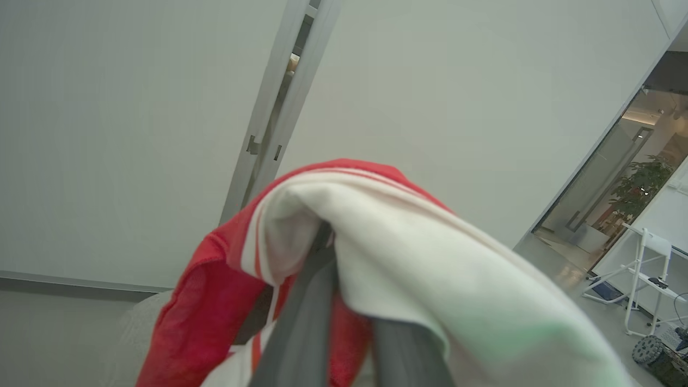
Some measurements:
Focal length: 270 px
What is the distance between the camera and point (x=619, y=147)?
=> 3522 millimetres
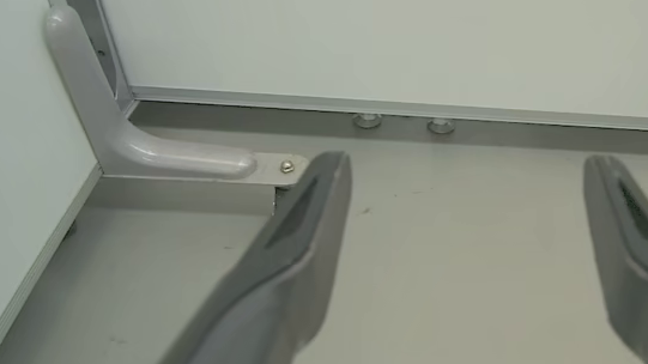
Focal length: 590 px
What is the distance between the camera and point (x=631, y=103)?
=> 656 millimetres
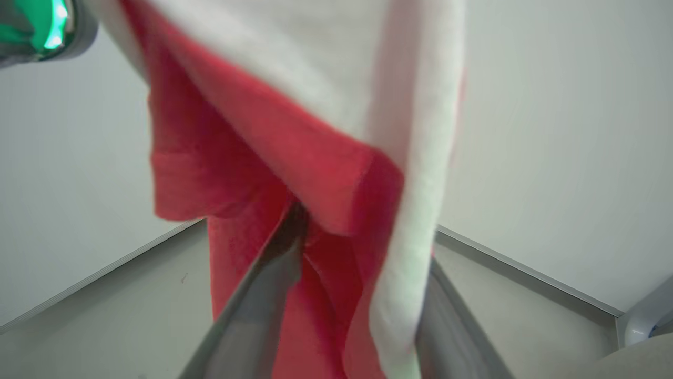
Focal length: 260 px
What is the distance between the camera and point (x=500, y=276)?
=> 646 millimetres
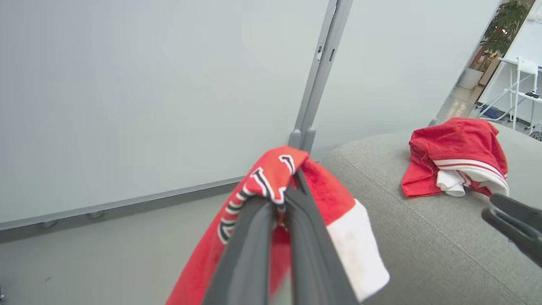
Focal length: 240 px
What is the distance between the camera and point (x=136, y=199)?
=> 602 millimetres
